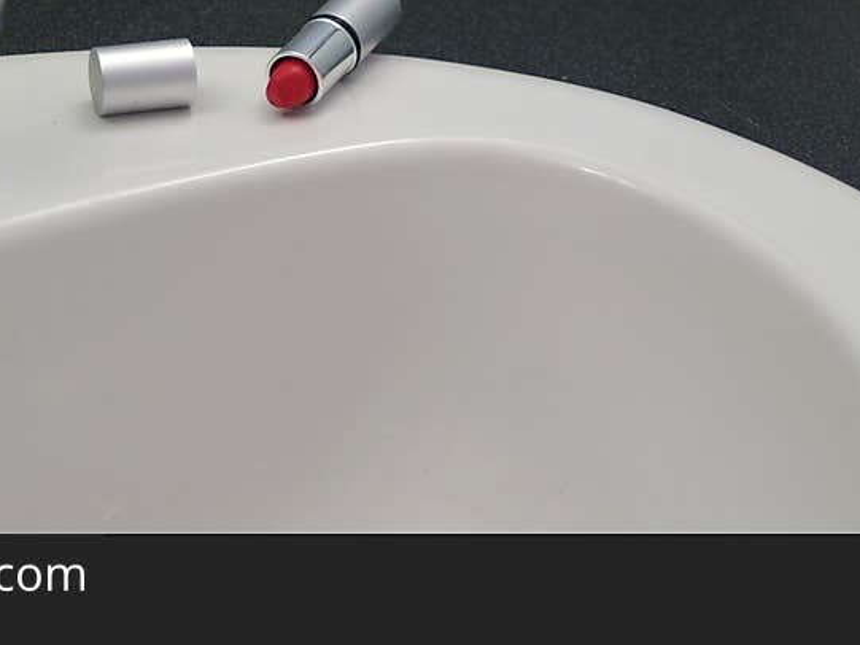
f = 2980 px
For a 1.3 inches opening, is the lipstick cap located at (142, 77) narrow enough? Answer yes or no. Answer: yes
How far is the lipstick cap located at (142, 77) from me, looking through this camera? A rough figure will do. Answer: approx. 33 inches
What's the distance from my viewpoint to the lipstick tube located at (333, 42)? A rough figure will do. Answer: approx. 34 inches
